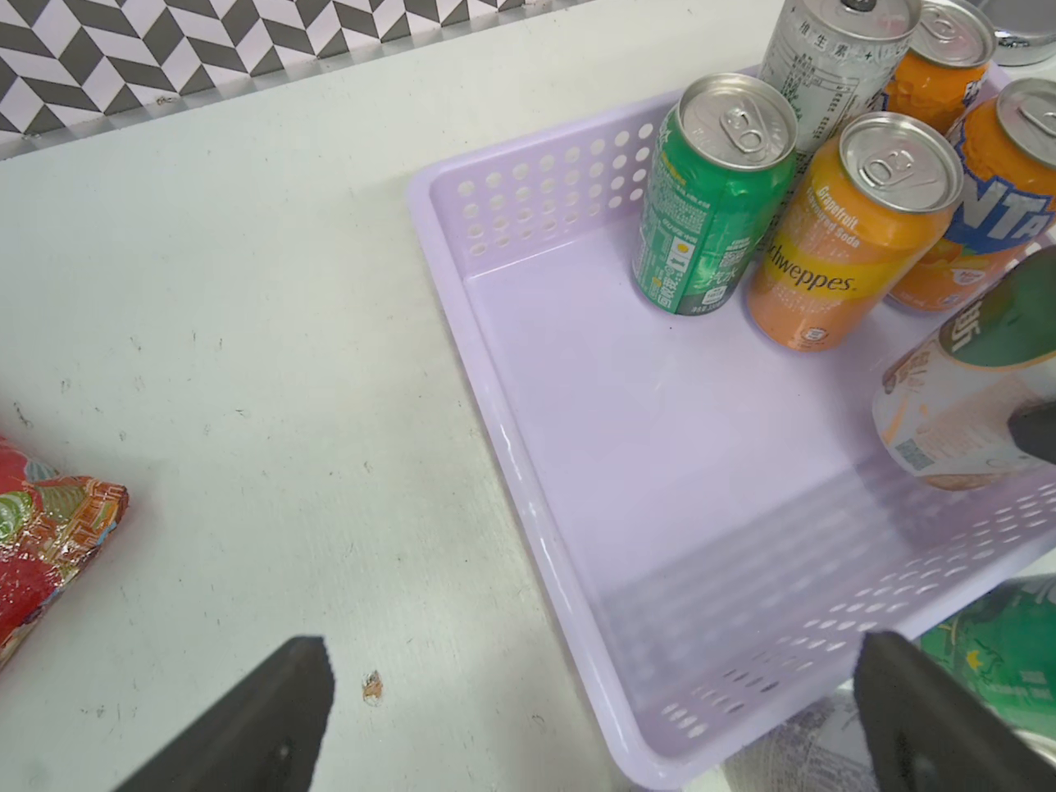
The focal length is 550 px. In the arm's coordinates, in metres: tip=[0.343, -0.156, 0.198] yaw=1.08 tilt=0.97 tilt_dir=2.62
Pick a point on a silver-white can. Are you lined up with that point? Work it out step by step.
Silver-white can: at (831, 39)
Going straight down, the gripper lands at: (551, 655)
Gap right in the picture ~ 0.113 m
Gap up in the picture ~ 0.213 m
Picture right, in the arm's axes = (cos(yaw), sin(yaw)) = (cos(1.08), sin(1.08)) = (0.471, 0.882)
Picture up, in the arm's axes = (-sin(yaw), cos(yaw)) = (-0.882, 0.471)
Move = gap right * picture right + gap up * picture up = 0.113 * (0.471, 0.882) + 0.213 * (-0.882, 0.471) = (-0.135, 0.200) m
New position = tip + move = (0.343, -0.156) + (-0.135, 0.200) = (0.208, 0.044) m
Distance to move = sqrt((-0.135)**2 + 0.200**2) = 0.241 m
Lined up (within 0.02 m)? 0.241 >= 0.02, so no
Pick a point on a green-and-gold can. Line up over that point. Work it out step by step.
Green-and-gold can: at (1043, 363)
Going straight down, the gripper lands at: (551, 655)
Gap right in the picture ~ 0.166 m
Gap up in the picture ~ 0.082 m
Picture right, in the arm's axes = (cos(yaw), sin(yaw)) = (cos(1.08), sin(1.08)) = (0.471, 0.882)
Picture up, in the arm's axes = (-sin(yaw), cos(yaw)) = (-0.882, 0.471)
Move = gap right * picture right + gap up * picture up = 0.166 * (0.471, 0.882) + 0.082 * (-0.882, 0.471) = (0.006, 0.185) m
New position = tip + move = (0.343, -0.156) + (0.006, 0.185) = (0.349, 0.029) m
Distance to move = sqrt(0.006**2 + 0.185**2) = 0.185 m
Lined up before the move (within 0.02 m)? 0.185 >= 0.02, so no
